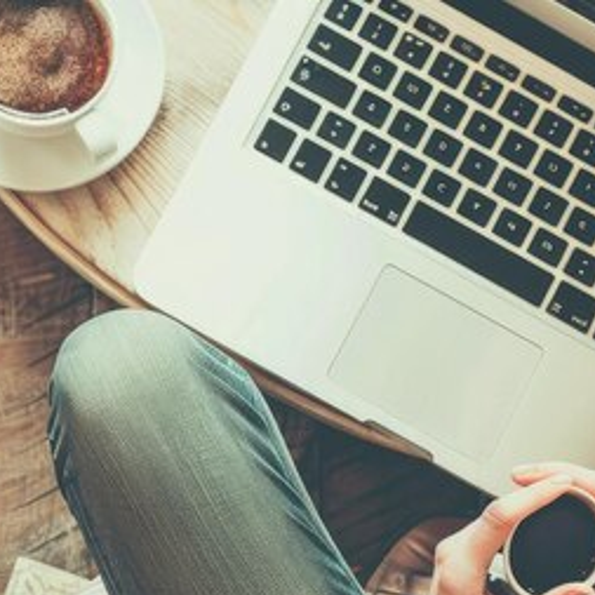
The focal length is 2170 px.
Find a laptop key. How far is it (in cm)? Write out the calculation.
Location: (478, 252)
Edge pixels: (410, 215), (546, 292)
Span in pixels = sqrt((546 - 410)**2 + (292 - 215)**2) = 156 px
Real span ~ 8.7 cm
Distance = focal length * real span / span in pixels = 2170 * 8.7 / 156 = 121.0 cm
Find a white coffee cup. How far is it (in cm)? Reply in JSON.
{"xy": [565, 527], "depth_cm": 105.6}
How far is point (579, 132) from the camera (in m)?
1.197
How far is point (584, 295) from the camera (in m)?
1.201
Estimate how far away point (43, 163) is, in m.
1.196
